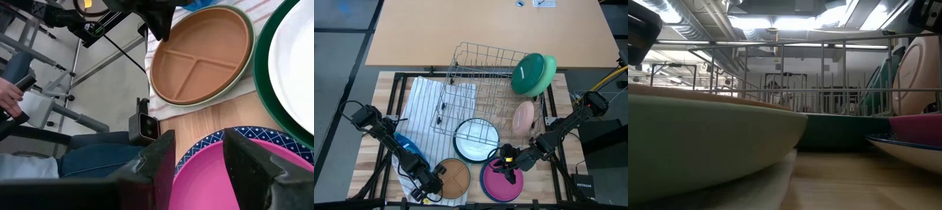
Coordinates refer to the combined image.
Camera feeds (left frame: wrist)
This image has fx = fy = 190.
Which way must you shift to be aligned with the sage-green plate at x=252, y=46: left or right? Right
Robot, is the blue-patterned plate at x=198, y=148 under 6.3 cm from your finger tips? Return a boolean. False
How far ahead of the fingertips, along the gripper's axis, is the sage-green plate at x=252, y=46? Approx. 0.184 m
